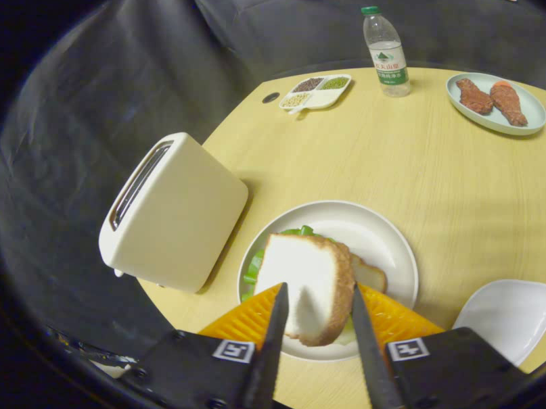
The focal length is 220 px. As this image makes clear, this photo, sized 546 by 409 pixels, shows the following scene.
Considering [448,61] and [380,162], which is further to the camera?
[448,61]

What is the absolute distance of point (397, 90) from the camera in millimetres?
319

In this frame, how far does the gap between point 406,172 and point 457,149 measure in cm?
9.2

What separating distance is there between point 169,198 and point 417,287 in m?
0.294

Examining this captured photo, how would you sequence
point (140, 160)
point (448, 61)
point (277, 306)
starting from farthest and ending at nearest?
point (140, 160)
point (448, 61)
point (277, 306)

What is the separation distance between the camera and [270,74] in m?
0.719

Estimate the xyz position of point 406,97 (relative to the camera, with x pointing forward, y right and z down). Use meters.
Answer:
(0.324, 0.243, -0.244)

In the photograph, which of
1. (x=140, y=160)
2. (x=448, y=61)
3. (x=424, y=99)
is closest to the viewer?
(x=424, y=99)

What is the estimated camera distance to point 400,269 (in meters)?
0.185

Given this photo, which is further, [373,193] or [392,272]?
[373,193]

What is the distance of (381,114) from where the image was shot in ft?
1.082

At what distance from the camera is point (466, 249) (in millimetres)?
163

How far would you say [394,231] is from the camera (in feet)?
0.664

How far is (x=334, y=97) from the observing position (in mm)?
398

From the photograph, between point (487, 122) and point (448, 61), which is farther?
point (448, 61)

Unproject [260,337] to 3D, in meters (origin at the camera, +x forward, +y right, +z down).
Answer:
(0.083, -0.009, 0.067)

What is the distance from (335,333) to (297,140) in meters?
0.370

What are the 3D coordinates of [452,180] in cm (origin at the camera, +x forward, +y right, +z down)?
(20.8, 22.0, -3.5)

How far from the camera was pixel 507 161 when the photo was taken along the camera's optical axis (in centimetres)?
16.5

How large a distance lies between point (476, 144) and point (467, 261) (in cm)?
20.1

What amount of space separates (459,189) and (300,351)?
0.286m

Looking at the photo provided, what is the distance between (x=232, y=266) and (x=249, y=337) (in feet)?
0.785

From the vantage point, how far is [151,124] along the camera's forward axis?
68.7cm
